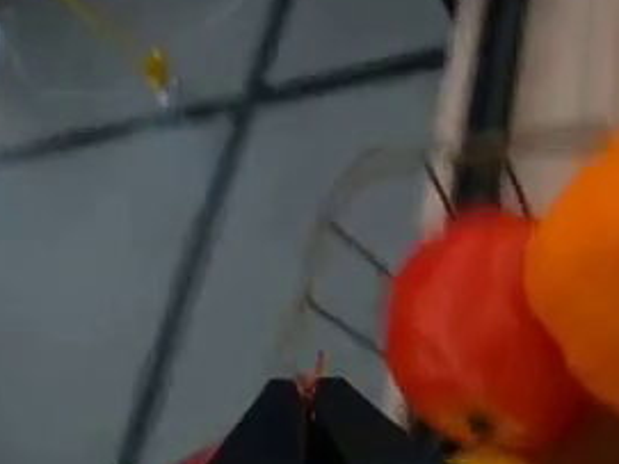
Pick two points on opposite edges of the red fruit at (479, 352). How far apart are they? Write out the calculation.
Actual size ≈ 6.8 cm
Endpoints: (440, 232), (513, 453)
Size in the image = √((513 - 440)² + (453 - 232)²) = 233 px
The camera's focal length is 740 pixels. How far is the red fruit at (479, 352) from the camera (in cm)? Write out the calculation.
Depth = focal length × actual size / size in the image = 740 × 6.8 / 233 = 21.6 cm
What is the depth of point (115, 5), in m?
2.713
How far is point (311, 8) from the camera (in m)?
2.022
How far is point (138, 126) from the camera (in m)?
2.206
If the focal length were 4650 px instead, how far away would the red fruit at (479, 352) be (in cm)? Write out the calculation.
Depth = focal length × actual size / size in the image = 4650 × 6.8 / 233 = 135.7 cm
